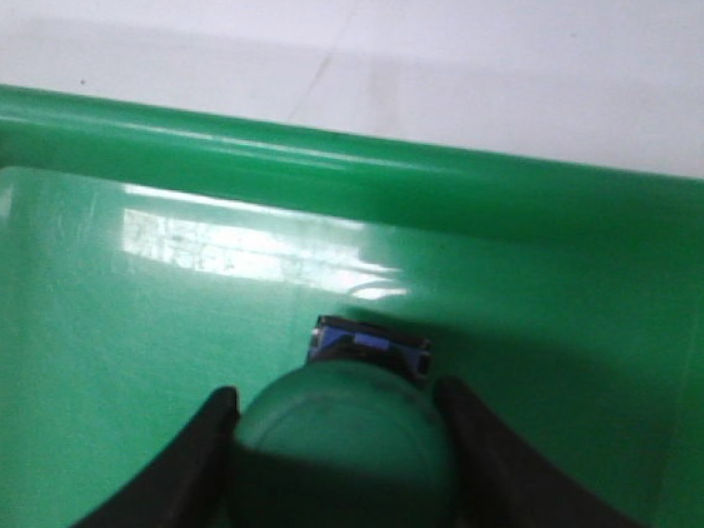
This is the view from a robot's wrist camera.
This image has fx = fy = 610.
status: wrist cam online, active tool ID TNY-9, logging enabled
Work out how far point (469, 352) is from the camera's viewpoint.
Estimated at 178 mm.

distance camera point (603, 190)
Around 144 mm.

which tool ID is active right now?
The active tool ID is TNY-9.

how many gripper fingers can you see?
Two dark fingers are visible at the bottom of the view.

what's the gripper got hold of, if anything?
a rounded dark green object

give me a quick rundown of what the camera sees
The view looks down into a shiny green tray with a raised rim, with a plain whitish surface beyond it. A rounded dark green object sits between two blurry dark fingers at the bottom. Just past it is a small black and blue item, and there's a bright reflection on the tray floor.

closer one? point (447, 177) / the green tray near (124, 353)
Looks like point (447, 177).

